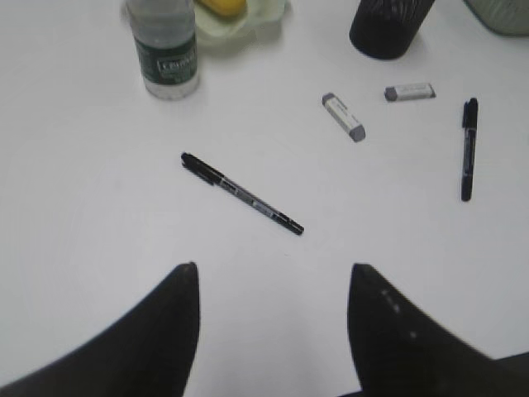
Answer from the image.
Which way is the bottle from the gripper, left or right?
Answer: Left
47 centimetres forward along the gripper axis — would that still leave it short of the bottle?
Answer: Nope
